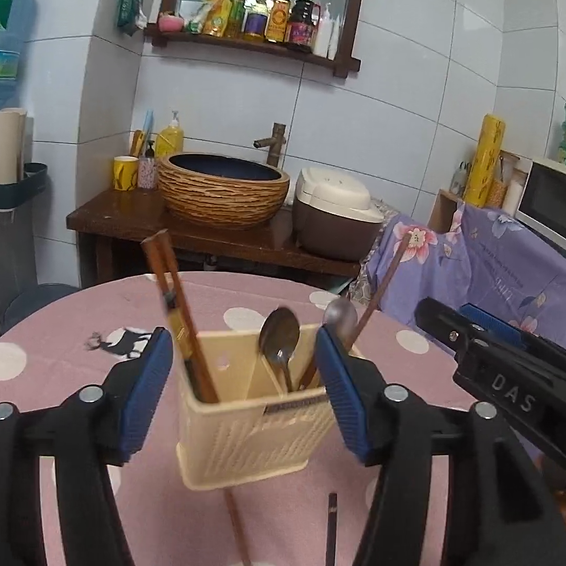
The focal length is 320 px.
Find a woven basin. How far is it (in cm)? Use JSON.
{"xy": [222, 189], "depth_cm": 75.5}
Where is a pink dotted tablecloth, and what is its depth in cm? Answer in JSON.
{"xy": [44, 370], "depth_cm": 32.4}
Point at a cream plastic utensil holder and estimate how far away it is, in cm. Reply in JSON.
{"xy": [251, 438], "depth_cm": 20.5}
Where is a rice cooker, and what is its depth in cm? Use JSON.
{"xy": [335, 213], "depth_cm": 71.3}
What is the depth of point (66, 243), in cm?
85.1
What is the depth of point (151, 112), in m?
1.030
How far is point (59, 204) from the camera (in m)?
0.802
